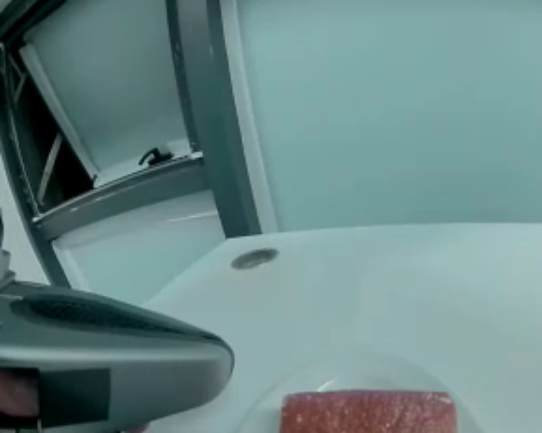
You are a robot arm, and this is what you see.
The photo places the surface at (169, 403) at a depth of 10.4 centimeters.
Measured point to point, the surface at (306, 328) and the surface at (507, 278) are 21.2 centimeters apart.
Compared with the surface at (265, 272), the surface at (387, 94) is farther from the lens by 35.1 centimeters.
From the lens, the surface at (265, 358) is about 21.1 centimeters away.
